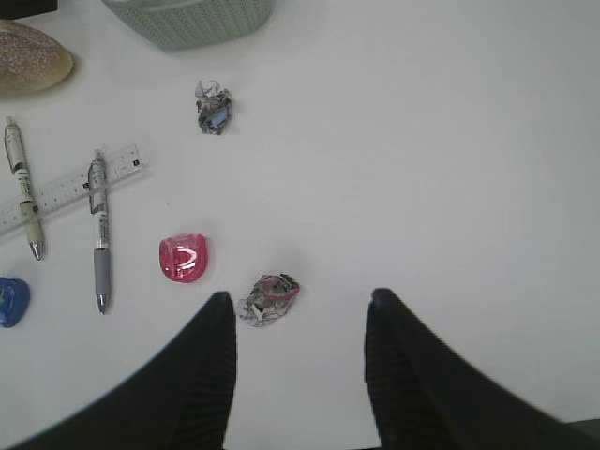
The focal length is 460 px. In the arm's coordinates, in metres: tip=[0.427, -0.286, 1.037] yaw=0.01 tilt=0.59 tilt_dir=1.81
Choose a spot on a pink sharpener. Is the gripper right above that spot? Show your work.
Pink sharpener: pixel (184, 253)
Spot straight below the gripper: (338, 282)
Gap right in the image ≈ -0.127 m
Gap up in the image ≈ 0.025 m
Image right, in the arm's axes = (cos(yaw), sin(yaw)) = (cos(0.01), sin(0.01)) = (1.000, 0.010)
Image up, in the arm's axes = (-sin(yaw), cos(yaw)) = (-0.010, 1.000)
Move = gap right · image right + gap up · image up = -0.127 · (1.000, 0.010) + 0.025 · (-0.010, 1.000) = (-0.127, 0.024) m
Target = tip + move = (0.427, -0.286) + (-0.127, 0.024) = (0.300, -0.262) m
Length of the move = √((-0.127)² + 0.024²) = 0.129 m
Lined up (within 0.02 m)? 0.129 ≥ 0.02, so no
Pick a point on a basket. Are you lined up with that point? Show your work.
Basket: pixel (175, 23)
Spot straight below the gripper: (338, 282)
Gap right in the image ≈ -0.133 m
Gap up in the image ≈ 0.221 m
Image right, in the arm's axes = (cos(yaw), sin(yaw)) = (cos(0.01), sin(0.01)) = (1.000, 0.010)
Image up, in the arm's axes = (-sin(yaw), cos(yaw)) = (-0.010, 1.000)
Move = gap right · image right + gap up · image up = -0.133 · (1.000, 0.010) + 0.221 · (-0.010, 1.000) = (-0.135, 0.220) m
Target = tip + move = (0.427, -0.286) + (-0.135, 0.220) = (0.292, -0.066) m
Length of the move = √((-0.135)² + 0.220²) = 0.258 m
Lined up (within 0.02 m)? 0.258 ≥ 0.02, so no
